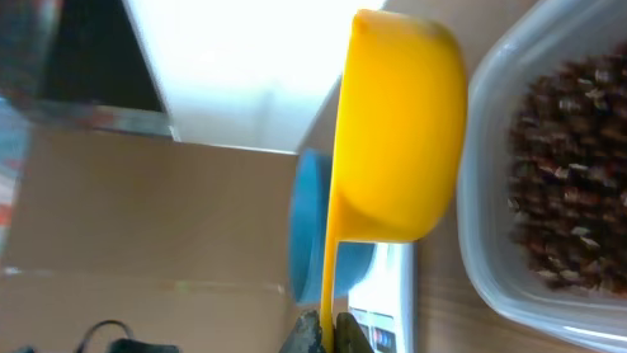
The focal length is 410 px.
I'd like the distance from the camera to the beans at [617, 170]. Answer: I'd say 14.2 centimeters.
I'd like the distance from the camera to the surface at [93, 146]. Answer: I'd say 118.3 centimeters.
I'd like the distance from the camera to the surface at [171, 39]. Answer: I'd say 76.3 centimeters.
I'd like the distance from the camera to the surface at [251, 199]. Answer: I'd say 125.6 centimeters.
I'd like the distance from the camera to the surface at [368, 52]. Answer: I'd say 9.8 centimeters.
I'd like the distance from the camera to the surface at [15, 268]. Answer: I'd say 108.4 centimeters.
